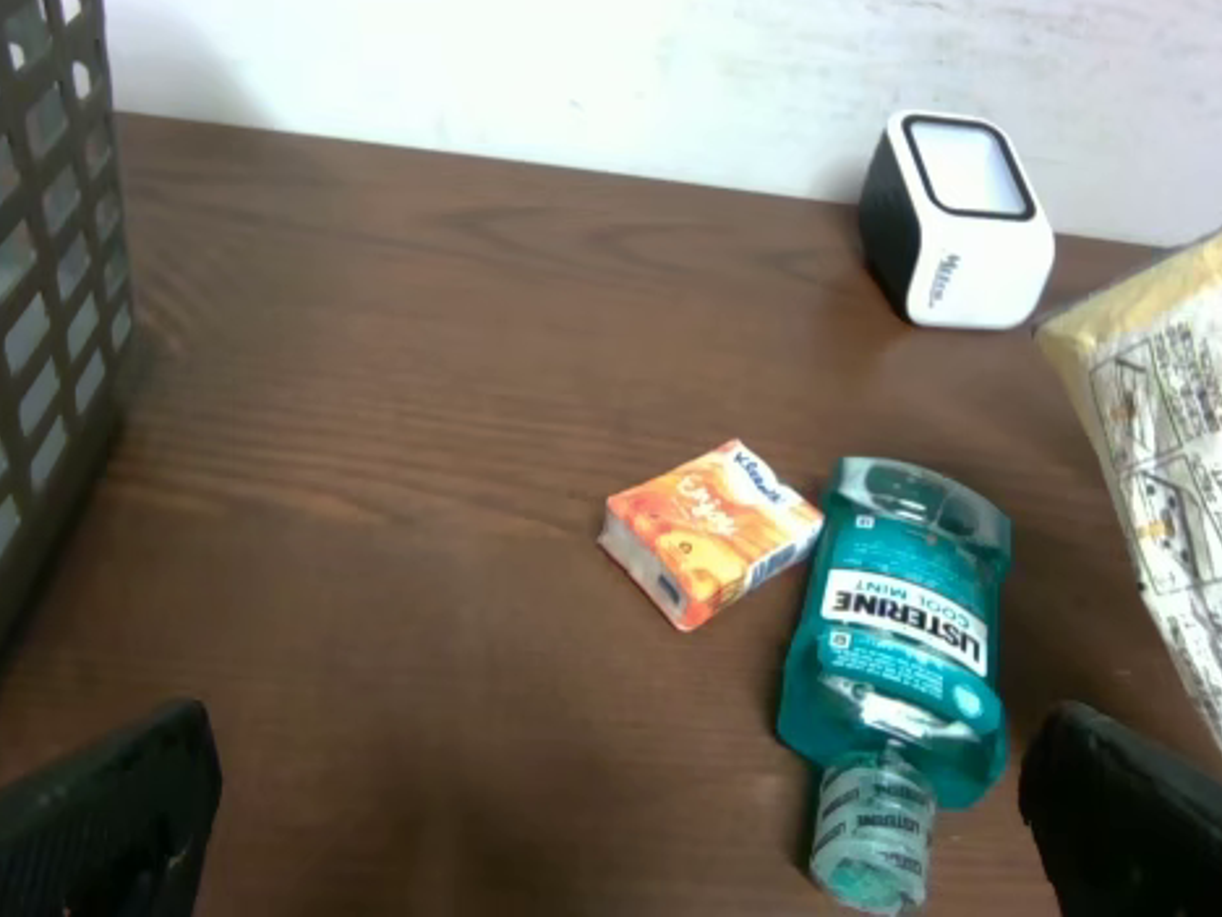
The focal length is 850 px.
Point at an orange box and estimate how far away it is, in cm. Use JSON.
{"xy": [708, 526], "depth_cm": 31.5}
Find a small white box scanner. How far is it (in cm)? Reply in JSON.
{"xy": [959, 239], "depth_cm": 47.0}
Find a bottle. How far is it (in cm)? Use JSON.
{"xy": [889, 717], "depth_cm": 25.6}
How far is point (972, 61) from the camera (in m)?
0.57
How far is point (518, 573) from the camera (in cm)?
32.0
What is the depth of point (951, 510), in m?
0.33
